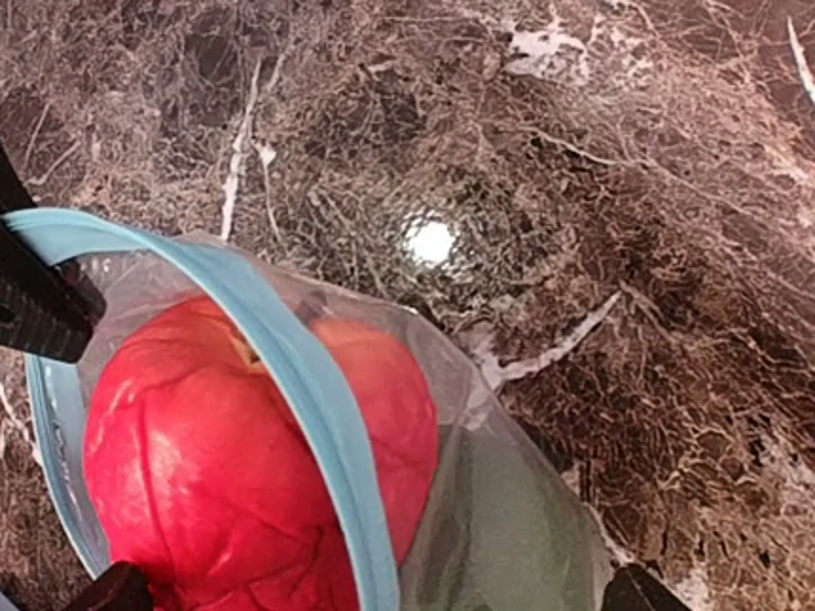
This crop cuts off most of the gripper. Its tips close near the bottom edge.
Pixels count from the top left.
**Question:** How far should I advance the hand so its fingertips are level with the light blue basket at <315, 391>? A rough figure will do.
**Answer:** I'd say 1 cm.

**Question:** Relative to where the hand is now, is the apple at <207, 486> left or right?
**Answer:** Should be left.

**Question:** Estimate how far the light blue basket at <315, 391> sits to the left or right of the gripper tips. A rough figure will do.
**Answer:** About 1 cm left.

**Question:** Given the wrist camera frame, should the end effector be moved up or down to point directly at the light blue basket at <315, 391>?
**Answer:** I'd say up.

